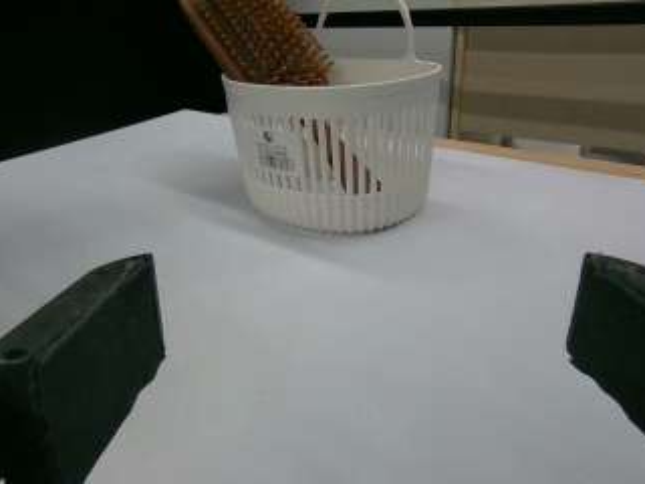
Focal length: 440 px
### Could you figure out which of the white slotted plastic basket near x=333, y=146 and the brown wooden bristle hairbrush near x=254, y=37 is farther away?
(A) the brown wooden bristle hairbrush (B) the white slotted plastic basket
(A)

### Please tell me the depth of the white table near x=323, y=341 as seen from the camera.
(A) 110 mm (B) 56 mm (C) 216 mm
(C)

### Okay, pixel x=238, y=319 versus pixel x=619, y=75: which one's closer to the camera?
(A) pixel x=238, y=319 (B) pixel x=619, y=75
(A)

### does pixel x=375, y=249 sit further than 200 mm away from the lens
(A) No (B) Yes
(B)

